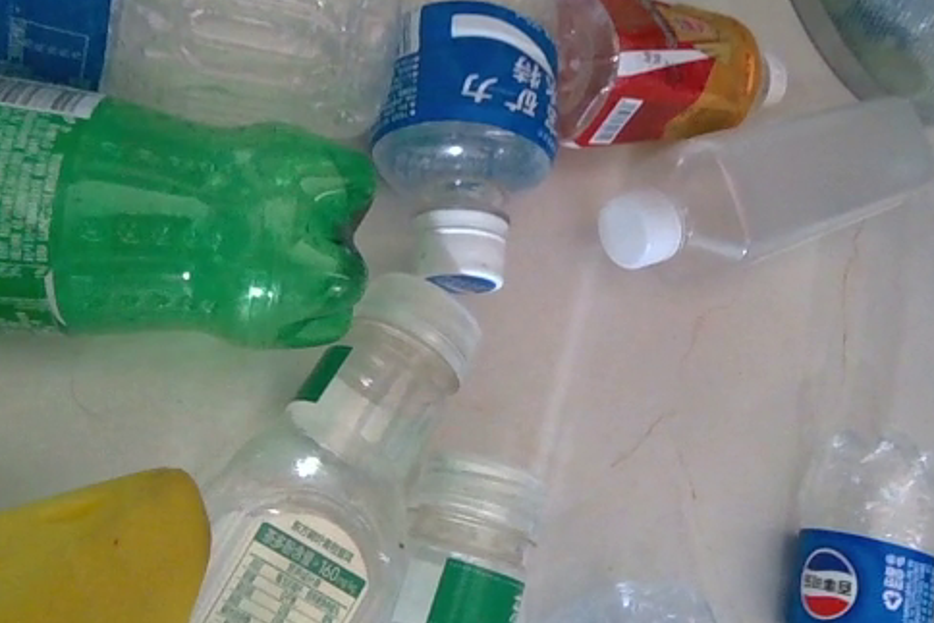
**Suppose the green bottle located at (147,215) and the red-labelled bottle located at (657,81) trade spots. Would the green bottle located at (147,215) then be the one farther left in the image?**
no

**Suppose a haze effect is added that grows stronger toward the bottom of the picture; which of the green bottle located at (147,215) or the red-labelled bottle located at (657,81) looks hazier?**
the green bottle

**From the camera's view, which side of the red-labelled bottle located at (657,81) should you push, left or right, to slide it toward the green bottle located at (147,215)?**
right

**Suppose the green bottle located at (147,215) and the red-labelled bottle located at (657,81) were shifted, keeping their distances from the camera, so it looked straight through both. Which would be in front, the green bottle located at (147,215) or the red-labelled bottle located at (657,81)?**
the green bottle

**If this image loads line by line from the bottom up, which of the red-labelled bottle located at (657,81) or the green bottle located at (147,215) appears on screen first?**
the green bottle

